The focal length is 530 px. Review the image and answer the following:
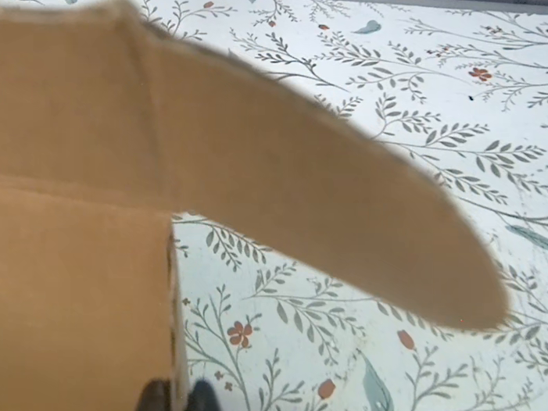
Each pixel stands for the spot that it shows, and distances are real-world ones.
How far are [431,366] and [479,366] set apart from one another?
2.4 cm

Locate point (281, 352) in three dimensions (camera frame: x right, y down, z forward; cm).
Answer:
(0.1, 6.8, 29.3)

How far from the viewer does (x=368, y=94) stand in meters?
0.417

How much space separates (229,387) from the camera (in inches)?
10.96

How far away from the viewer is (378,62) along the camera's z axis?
1.447 ft

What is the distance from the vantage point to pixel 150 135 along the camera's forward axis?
0.194ft

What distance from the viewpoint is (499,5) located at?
50.6cm

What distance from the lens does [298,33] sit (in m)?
0.455

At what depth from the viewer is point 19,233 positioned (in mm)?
85

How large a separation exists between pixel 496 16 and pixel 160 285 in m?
0.487

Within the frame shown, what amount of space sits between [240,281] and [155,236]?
0.771ft

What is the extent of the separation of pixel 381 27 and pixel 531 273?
0.754 ft

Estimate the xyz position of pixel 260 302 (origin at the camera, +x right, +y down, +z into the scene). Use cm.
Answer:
(-1.1, 4.8, 30.7)

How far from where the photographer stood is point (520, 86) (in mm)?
438

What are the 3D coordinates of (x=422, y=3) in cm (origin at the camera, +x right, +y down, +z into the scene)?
(13.5, -17.9, 49.9)

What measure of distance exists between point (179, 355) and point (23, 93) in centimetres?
4.9

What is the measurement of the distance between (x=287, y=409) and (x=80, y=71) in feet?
0.816

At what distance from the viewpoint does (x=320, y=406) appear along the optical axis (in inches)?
11.03
